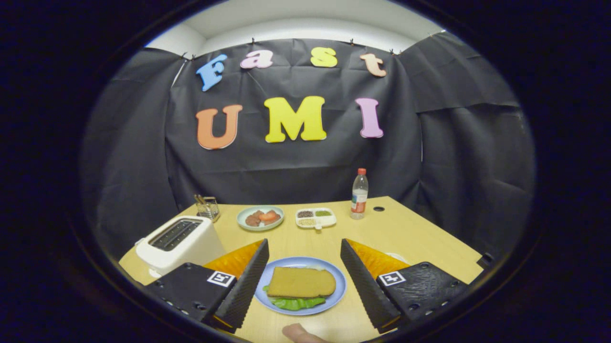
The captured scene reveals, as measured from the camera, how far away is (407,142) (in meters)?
0.89

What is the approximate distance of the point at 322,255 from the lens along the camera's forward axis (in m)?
0.39

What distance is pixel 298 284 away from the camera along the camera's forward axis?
0.24 meters

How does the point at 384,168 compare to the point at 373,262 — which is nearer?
the point at 373,262

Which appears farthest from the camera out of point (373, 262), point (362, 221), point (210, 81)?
point (210, 81)

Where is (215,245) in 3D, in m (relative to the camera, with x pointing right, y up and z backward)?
(-0.215, -0.184, -0.262)

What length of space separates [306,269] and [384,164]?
35.35 inches

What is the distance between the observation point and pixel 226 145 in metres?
0.82

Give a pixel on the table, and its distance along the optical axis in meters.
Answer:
(405,233), 0.434 meters

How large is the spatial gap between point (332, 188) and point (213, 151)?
0.80 m

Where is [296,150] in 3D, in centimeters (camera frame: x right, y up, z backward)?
(-8.0, 16.6, -89.0)

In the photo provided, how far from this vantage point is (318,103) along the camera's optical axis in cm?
84.4

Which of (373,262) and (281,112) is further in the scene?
(281,112)

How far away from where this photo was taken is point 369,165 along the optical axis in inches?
37.42

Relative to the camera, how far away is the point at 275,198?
0.92 metres

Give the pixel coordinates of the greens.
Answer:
[296,302]

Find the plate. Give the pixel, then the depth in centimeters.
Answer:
[340, 286], 24.0 centimeters

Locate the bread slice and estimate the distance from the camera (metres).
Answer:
(301,282), 0.252 metres

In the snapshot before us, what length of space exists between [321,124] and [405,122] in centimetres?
61.2

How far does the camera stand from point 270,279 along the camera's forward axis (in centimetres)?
26.6

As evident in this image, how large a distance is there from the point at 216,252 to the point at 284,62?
119.1 cm
